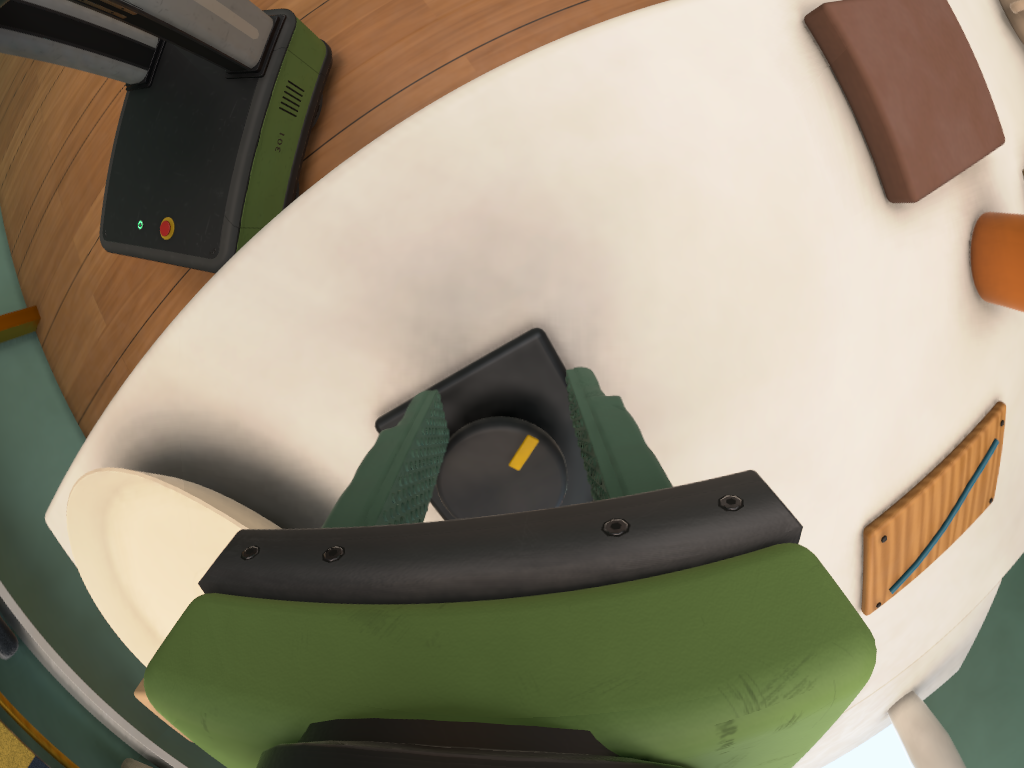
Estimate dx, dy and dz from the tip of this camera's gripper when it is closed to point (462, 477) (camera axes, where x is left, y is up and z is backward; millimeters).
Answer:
(20, -35, -10)

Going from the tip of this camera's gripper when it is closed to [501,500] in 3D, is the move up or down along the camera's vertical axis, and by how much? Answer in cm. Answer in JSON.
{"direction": "down", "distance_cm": 4.7}

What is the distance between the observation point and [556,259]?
199mm

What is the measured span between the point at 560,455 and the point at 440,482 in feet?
0.191

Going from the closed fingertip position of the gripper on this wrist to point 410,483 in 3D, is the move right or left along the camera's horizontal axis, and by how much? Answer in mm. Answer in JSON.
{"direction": "left", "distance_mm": 29}

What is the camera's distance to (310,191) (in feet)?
0.623

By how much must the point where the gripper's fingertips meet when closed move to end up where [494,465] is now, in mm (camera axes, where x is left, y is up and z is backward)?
(5, -28, -7)

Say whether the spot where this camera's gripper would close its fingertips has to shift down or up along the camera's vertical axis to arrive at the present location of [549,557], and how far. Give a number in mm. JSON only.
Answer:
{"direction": "down", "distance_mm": 18}

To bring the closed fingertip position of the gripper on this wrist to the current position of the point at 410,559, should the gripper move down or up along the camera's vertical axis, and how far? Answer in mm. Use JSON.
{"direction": "down", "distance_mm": 20}

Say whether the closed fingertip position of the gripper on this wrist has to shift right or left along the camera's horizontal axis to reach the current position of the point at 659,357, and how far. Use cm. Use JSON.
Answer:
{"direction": "right", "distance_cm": 8.0}

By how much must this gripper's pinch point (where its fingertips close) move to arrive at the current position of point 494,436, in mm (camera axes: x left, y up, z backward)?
(5, -14, -3)

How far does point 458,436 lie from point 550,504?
0.183ft

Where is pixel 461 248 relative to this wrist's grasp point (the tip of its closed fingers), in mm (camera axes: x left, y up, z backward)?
(22, 75, -12)

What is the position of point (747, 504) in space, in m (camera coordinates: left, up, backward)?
(-0.040, -0.021, -0.063)

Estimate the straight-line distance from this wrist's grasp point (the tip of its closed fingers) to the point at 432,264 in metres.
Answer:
0.078

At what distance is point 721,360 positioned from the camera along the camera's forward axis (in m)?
0.213

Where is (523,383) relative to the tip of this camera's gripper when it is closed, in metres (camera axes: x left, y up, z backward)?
(-0.008, 0.009, -0.022)

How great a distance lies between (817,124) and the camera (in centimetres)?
16.8

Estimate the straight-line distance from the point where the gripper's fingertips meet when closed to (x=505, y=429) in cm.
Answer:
1.1

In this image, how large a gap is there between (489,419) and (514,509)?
47 millimetres
